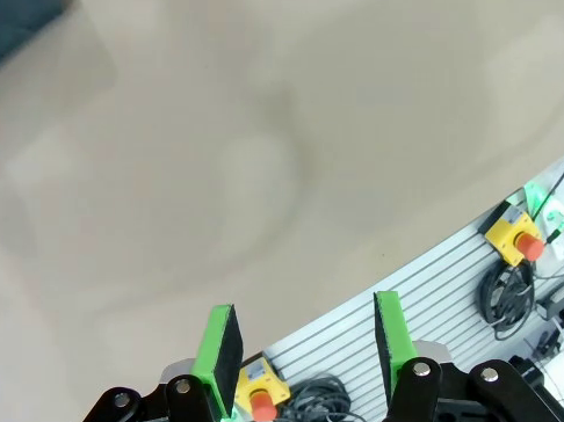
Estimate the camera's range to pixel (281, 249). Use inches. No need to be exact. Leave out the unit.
16
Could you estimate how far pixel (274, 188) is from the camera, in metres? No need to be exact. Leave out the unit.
0.39
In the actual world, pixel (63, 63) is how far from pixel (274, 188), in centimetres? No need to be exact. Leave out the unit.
22
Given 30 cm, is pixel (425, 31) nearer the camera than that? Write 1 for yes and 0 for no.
0
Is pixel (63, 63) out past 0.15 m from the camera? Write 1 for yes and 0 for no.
1
